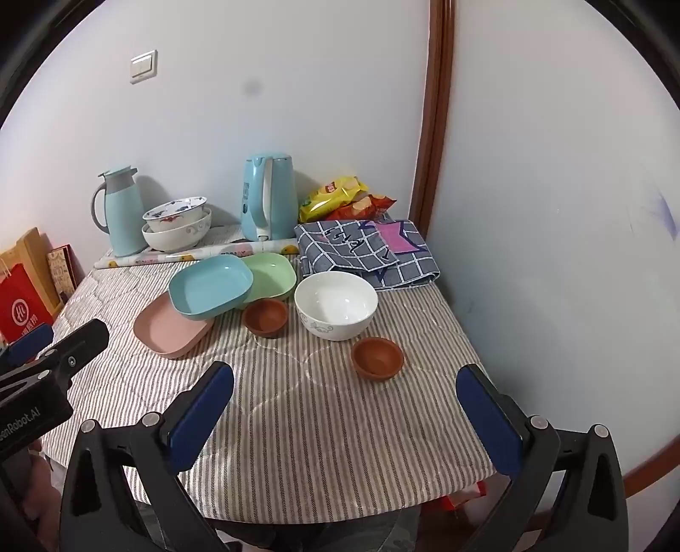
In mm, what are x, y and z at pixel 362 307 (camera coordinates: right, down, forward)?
(27, 28, 406)

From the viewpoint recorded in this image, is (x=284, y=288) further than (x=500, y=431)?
Yes

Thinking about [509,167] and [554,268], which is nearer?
[554,268]

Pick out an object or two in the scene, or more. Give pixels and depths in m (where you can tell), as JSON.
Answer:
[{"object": "pink plate", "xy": [170, 331], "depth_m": 0.365}, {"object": "green plate", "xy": [272, 274], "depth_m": 0.508}, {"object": "blue plate", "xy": [211, 286], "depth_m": 0.415}, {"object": "pale blue thermos jug", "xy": [121, 212]}, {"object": "white bowl", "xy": [336, 303], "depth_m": 0.425}, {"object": "small brown bowl", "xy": [377, 356], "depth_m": 0.360}]

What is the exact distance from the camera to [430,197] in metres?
0.714

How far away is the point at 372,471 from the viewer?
0.242 metres

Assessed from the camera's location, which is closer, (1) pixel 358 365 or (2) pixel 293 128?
(1) pixel 358 365

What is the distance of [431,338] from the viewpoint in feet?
1.341

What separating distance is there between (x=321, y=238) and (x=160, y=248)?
390 millimetres

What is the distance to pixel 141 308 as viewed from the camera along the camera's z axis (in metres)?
0.399

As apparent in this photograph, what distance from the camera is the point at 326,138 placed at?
0.614 meters

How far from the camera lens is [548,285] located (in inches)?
13.66

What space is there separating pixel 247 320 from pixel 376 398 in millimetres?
220

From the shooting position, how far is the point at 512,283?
1.447ft

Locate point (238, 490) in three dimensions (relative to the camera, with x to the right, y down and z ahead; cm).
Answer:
(-11.6, 22.0, 20.5)

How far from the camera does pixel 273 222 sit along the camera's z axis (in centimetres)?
56.2

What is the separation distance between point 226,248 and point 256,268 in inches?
3.89

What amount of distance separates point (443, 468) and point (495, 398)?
24.7cm
